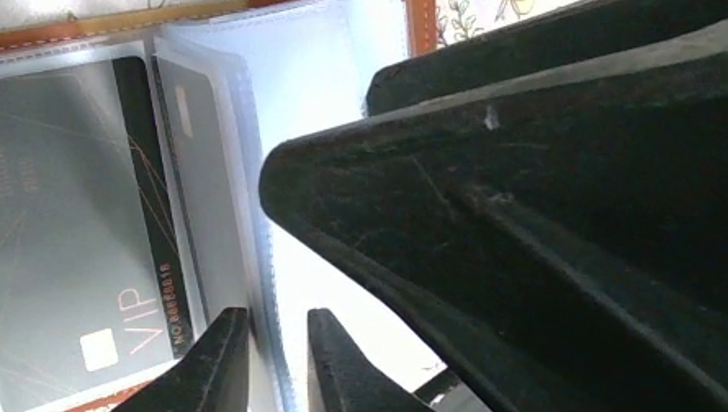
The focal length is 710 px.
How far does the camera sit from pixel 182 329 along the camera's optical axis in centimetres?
19.4

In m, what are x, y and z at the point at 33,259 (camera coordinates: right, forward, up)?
(-0.085, 0.171, -0.014)

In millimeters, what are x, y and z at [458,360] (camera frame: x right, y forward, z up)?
(14, 106, -23)

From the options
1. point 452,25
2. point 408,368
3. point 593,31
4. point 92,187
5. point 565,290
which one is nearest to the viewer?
point 565,290

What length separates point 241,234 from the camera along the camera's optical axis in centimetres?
14.5

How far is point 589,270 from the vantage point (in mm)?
94

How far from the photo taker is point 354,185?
107mm

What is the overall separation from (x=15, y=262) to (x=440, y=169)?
4.84 inches

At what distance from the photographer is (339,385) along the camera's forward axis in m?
0.096

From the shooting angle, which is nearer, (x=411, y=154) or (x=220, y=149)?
(x=411, y=154)

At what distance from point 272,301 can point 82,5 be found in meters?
0.087

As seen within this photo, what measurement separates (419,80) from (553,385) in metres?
0.070

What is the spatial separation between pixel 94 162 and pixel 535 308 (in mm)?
118

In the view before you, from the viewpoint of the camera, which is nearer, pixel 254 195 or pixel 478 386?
pixel 478 386

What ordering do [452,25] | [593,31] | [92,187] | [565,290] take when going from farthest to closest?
[452,25] > [92,187] > [593,31] > [565,290]

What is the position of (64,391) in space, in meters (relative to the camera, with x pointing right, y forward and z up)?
(-0.083, 0.185, -0.051)

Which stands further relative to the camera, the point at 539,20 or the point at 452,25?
the point at 452,25

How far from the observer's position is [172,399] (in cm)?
8.9

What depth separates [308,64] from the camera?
182 millimetres

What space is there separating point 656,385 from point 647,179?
0.029 metres

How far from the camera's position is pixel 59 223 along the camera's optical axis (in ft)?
0.564

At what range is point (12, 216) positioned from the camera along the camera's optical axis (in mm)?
167

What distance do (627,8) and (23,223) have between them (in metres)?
0.142
